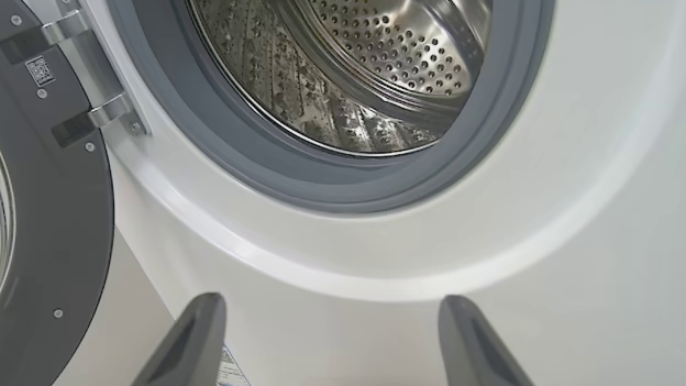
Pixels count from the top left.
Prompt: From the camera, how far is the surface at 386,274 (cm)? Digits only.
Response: 43.3

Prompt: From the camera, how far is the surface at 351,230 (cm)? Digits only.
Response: 42.7

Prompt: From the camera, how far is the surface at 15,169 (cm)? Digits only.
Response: 39.1

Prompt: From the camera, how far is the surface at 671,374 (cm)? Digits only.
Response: 34.7

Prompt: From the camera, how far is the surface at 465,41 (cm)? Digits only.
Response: 61.9

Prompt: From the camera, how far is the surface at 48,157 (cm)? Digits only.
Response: 41.1

